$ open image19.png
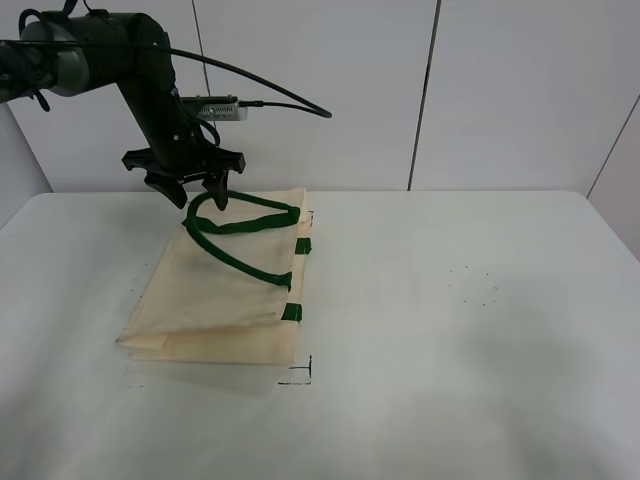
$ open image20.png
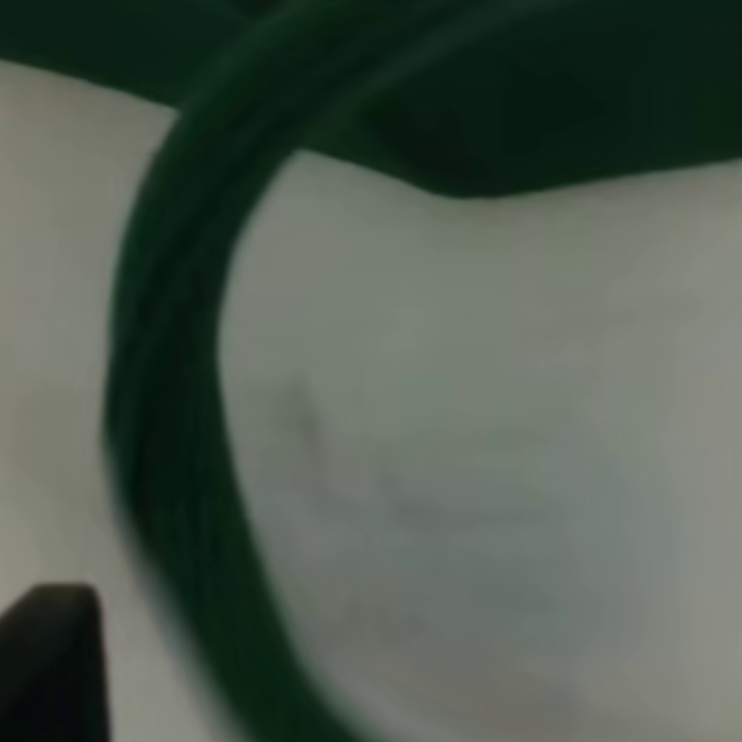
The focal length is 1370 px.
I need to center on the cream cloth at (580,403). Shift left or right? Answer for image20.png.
Right

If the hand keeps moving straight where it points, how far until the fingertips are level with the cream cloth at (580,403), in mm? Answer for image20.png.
131 mm

